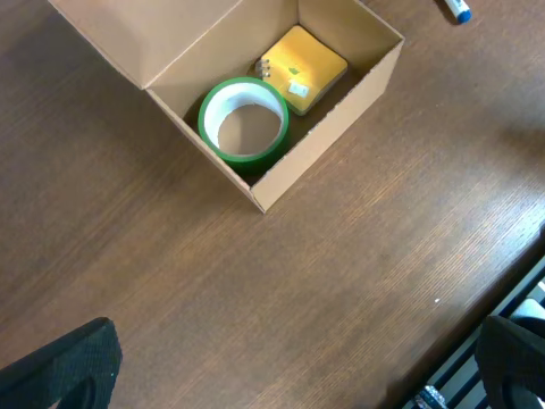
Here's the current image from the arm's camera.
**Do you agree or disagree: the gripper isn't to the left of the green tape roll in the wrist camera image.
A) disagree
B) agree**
B

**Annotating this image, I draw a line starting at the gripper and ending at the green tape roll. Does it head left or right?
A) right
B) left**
B

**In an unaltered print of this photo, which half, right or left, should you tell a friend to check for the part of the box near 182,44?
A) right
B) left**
B

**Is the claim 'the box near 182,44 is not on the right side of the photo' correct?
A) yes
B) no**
A

